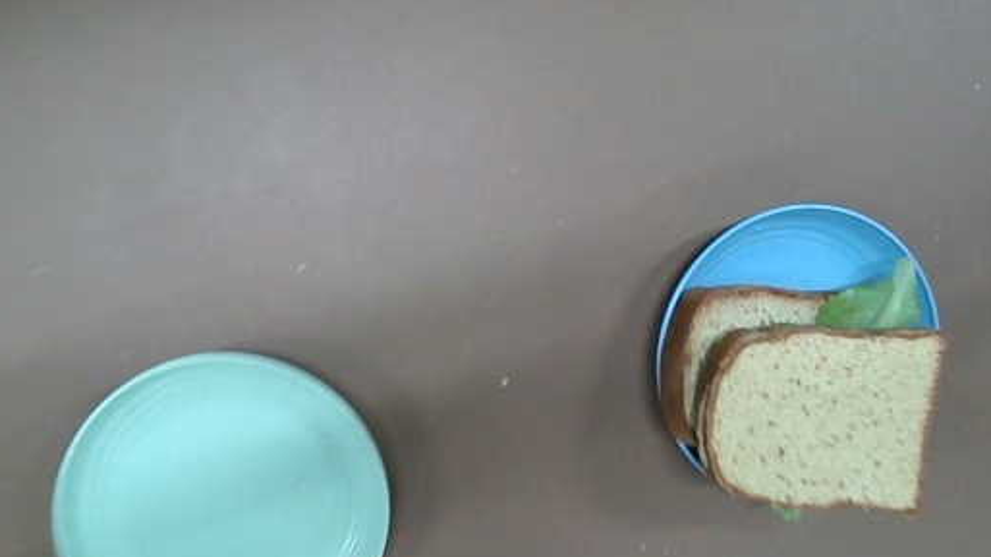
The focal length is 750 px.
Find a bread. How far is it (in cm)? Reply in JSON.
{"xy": [814, 414], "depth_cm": 44.4}
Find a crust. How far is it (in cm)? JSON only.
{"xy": [733, 341], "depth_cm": 43.8}
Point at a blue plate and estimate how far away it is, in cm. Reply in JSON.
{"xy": [802, 248], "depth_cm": 49.5}
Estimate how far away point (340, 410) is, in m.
0.453
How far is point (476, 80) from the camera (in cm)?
46.2
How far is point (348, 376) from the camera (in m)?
0.474
